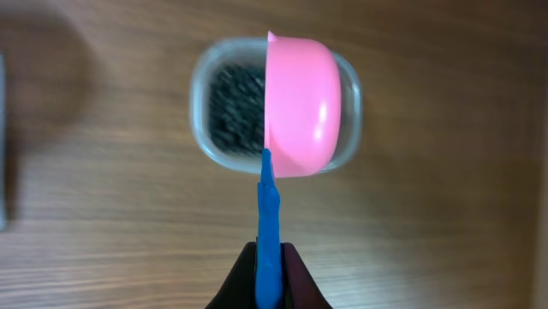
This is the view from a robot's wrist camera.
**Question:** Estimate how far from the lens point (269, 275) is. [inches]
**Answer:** 3 in

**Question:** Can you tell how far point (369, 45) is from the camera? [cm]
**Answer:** 36 cm

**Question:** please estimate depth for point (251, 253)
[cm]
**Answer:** 8 cm

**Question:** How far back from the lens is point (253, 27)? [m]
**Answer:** 0.32 m

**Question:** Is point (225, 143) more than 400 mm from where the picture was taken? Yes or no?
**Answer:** no

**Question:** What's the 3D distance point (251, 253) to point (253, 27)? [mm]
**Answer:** 296 mm

